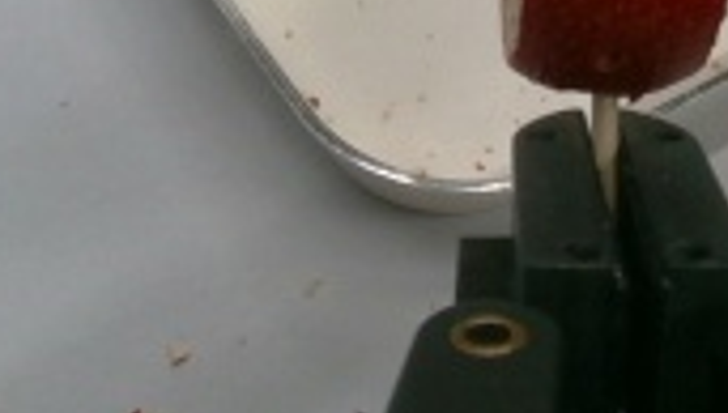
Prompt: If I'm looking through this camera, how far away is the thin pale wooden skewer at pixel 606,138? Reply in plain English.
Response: Roughly 9.1 centimetres from the viewpoint.

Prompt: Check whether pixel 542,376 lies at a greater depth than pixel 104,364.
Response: no

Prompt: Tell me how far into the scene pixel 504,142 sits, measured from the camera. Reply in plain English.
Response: Its depth is about 16.9 centimetres.

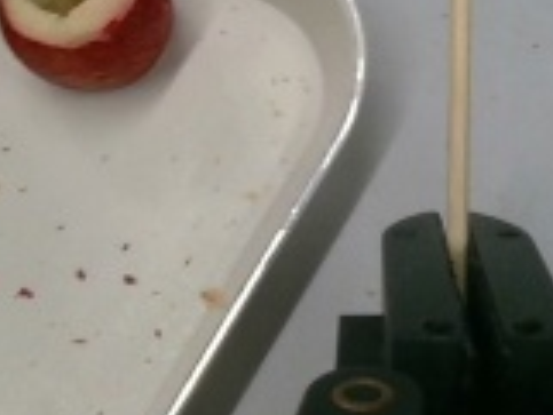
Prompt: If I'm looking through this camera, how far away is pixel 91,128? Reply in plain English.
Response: Roughly 15.1 centimetres from the viewpoint.

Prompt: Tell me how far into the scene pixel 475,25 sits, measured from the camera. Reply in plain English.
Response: Its depth is about 14.7 centimetres.

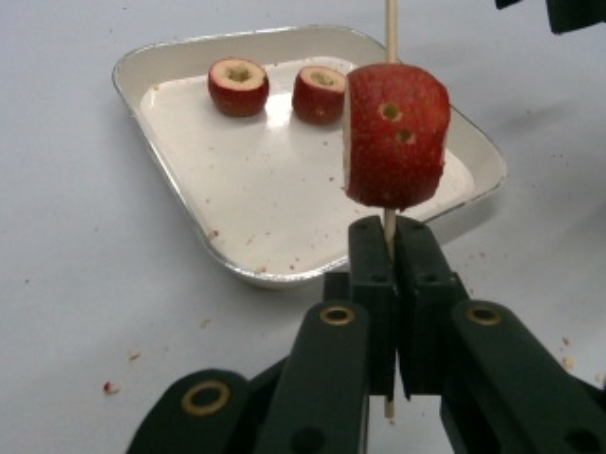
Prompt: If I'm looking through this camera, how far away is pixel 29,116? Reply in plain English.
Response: Roughly 19.4 centimetres from the viewpoint.

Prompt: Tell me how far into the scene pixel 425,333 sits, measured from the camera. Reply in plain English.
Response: Its depth is about 7.3 centimetres.

